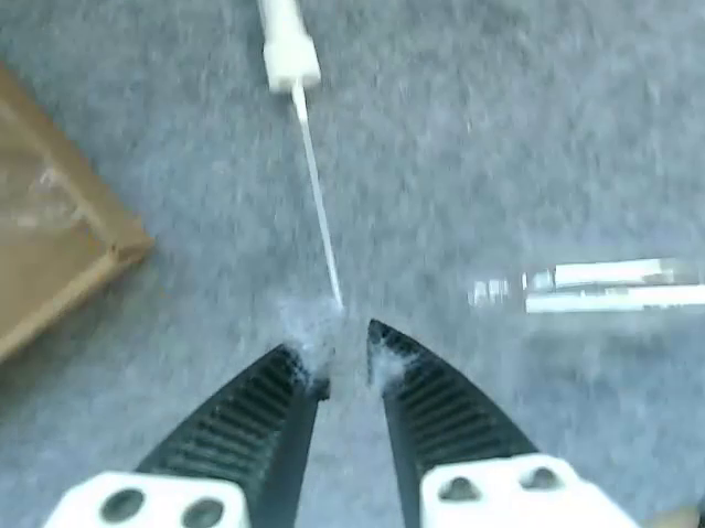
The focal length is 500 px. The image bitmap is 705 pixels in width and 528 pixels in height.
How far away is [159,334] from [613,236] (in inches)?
8.89

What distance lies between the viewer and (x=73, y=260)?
24.2 centimetres

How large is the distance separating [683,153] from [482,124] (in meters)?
0.092

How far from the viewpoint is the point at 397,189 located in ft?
0.765

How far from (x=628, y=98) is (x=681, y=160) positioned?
0.124ft

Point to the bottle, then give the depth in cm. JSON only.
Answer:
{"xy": [601, 286], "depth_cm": 23.9}

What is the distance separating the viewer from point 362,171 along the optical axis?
0.761 feet

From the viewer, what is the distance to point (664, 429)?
252mm

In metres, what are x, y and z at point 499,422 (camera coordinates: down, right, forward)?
(0.030, 0.027, 0.093)

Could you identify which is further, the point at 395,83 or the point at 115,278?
the point at 115,278

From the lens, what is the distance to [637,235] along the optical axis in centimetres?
23.4

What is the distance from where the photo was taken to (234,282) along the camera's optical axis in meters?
0.245

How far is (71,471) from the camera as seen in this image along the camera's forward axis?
0.268 meters

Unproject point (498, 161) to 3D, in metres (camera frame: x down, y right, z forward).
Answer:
(-0.047, 0.067, 0.229)

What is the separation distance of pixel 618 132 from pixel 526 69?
0.050 m

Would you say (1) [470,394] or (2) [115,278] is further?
(2) [115,278]

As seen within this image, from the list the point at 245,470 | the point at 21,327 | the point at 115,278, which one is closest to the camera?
the point at 245,470

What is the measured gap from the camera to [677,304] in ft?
0.787
